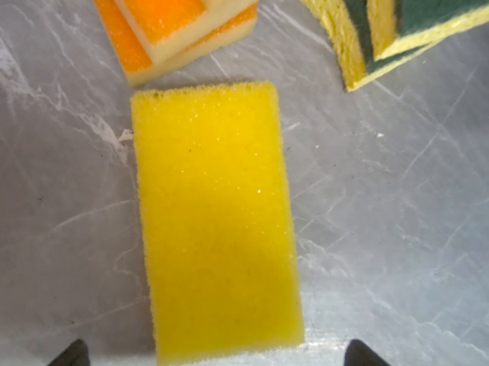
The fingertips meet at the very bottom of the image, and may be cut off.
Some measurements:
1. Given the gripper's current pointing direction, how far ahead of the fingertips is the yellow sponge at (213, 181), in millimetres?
49 millimetres.
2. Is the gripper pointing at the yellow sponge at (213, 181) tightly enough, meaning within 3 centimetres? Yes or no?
No.
